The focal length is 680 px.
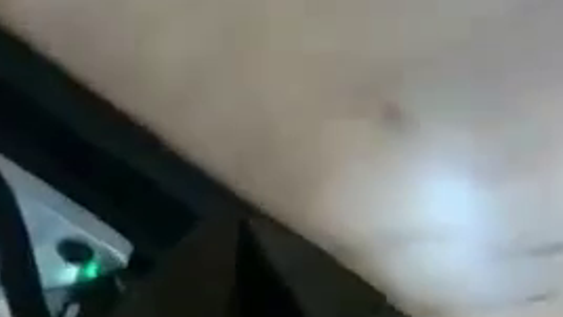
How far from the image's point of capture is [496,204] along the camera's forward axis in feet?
0.444

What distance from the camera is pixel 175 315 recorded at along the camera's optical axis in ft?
0.229

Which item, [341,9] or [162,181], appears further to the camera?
[162,181]

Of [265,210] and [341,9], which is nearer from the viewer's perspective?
[341,9]

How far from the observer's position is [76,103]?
0.137 meters

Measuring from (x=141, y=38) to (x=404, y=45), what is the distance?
46 millimetres

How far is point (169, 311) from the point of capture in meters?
0.071

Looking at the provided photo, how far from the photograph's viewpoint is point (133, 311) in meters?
0.070

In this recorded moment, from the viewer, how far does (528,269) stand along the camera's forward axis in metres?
0.153

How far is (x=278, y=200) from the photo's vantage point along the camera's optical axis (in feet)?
0.518

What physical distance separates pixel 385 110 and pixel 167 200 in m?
0.053

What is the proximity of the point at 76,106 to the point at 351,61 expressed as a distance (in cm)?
5.9

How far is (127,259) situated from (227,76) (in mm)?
53

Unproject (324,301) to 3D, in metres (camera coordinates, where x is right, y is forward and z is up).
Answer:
(0.004, 0.076, -0.016)

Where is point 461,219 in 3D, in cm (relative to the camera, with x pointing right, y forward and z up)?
(3.5, 14.3, -1.2)

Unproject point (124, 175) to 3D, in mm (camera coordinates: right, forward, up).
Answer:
(-34, 143, -4)

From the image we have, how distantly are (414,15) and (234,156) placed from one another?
57mm

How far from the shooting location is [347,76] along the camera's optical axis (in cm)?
11.6

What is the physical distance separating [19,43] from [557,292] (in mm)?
125

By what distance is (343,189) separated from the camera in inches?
5.73

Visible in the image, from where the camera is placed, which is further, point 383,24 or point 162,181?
point 162,181
